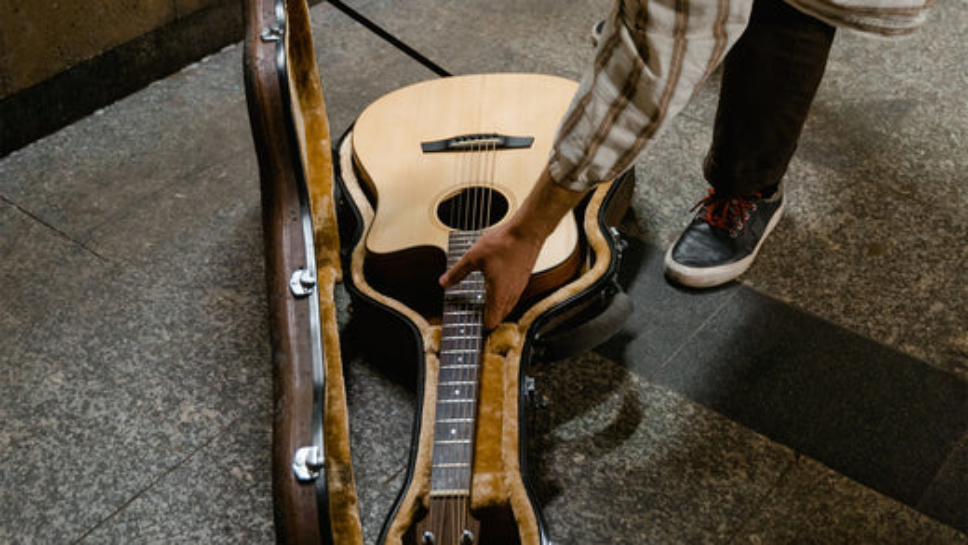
What's the range from the camera to the guitar bridge? I need it in m.
=> 2.12 metres.
is the guitar body located at (455, 175) over 0.2 metres wide
=> Yes.
Okay, the fretboard versus the sneaker located at (723, 239): which one's closer to the camera?
=> The fretboard.
I'm about to grab the fretboard. How wide is it? I need it in m.
=> 0.05 metres.
Length of the guitar bridge (longest side)? I need it in m.
=> 0.18 metres.
What distance separates the guitar bridge located at (477, 142) from the fretboard located at (458, 376)? I need it in m.
=> 0.47 metres.
